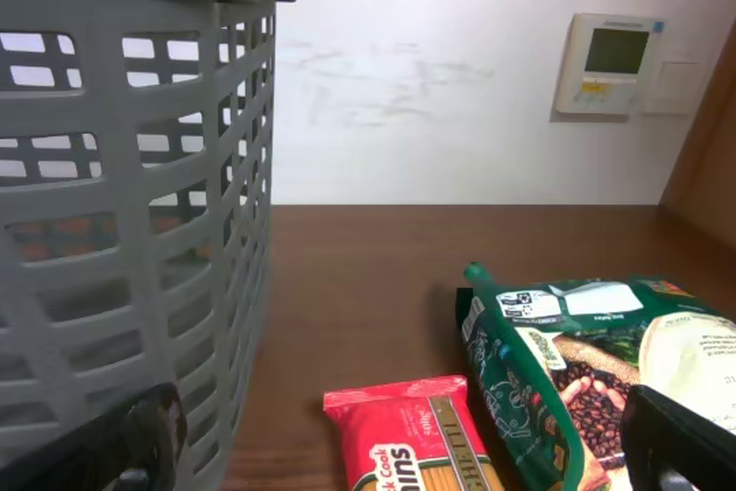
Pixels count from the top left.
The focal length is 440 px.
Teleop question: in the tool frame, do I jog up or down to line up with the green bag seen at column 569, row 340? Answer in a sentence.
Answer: The gripper should go down.
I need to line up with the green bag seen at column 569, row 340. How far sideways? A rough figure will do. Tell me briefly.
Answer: 4 inches right, roughly.
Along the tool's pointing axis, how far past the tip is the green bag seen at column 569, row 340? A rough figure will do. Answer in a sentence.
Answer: That'd be 7 inches.
